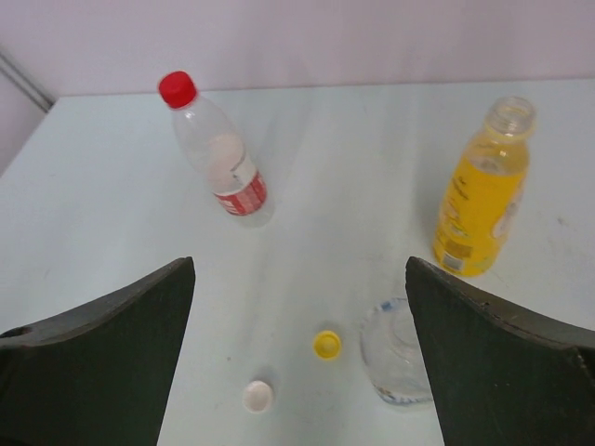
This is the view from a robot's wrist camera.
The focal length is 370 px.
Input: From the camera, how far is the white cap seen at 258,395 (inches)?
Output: 15.2in.
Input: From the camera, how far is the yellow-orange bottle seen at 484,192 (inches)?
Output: 11.0in.
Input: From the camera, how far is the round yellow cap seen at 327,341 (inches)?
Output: 15.7in.
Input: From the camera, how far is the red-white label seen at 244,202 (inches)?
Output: 17.4in.
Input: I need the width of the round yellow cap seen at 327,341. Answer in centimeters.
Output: 3.1cm.
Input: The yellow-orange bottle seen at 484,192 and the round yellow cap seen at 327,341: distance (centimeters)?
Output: 22.4cm.
